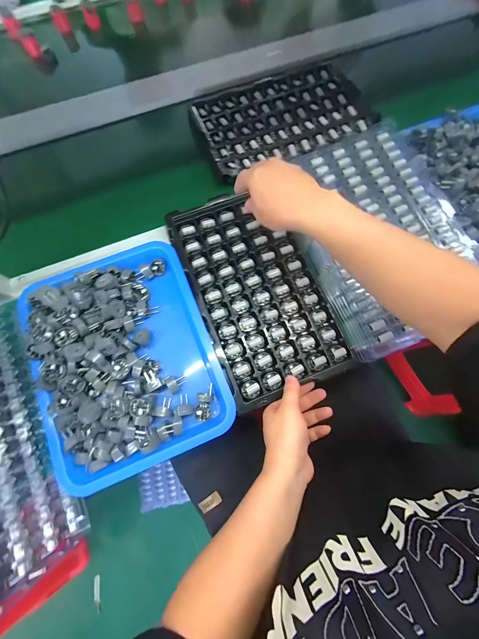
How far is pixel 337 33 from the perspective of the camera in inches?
43.34

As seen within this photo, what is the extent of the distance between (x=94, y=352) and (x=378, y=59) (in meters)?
1.465

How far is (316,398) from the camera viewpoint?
16.23 inches

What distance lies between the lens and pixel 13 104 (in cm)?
79.6

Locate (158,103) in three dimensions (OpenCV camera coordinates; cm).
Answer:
(-21.4, -57.1, 71.2)

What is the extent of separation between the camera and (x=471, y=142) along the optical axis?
47.2 cm

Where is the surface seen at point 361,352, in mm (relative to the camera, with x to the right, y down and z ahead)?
(188, 51, 413)

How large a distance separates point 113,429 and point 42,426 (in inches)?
3.93

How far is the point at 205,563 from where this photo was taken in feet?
0.952

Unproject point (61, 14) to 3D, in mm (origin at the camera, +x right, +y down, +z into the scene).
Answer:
(-430, -734, 649)

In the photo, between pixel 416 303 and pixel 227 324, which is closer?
pixel 416 303

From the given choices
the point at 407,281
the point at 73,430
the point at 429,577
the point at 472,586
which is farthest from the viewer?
the point at 73,430

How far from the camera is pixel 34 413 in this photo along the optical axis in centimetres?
39.1

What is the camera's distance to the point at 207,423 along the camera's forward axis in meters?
0.417

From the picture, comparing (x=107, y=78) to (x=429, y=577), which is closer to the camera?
(x=429, y=577)

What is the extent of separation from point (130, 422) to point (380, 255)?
1.319 ft

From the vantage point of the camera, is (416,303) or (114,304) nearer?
(416,303)

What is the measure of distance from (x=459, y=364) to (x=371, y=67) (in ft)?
4.479

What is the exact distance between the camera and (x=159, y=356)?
0.456 metres

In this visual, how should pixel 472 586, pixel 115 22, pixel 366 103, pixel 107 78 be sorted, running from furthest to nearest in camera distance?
1. pixel 366 103
2. pixel 107 78
3. pixel 115 22
4. pixel 472 586

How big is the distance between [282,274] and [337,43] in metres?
1.310

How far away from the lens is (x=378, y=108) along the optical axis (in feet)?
3.791

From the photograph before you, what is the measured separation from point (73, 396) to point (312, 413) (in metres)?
0.353
